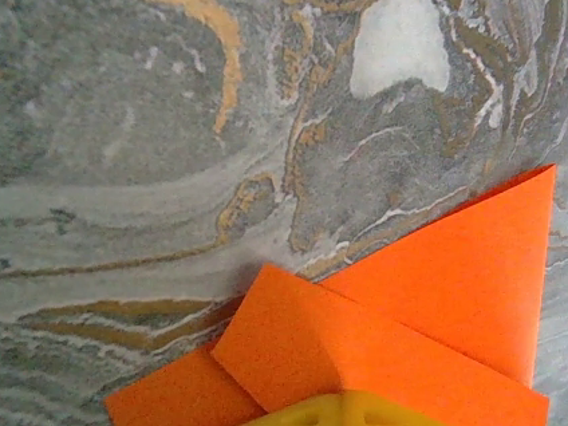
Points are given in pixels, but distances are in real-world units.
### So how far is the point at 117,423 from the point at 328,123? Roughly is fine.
Roughly 5 cm

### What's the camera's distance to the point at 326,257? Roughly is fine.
Roughly 8 cm

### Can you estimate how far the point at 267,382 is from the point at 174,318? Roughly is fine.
Roughly 2 cm

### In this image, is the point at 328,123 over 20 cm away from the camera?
No

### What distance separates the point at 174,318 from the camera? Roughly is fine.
Roughly 7 cm

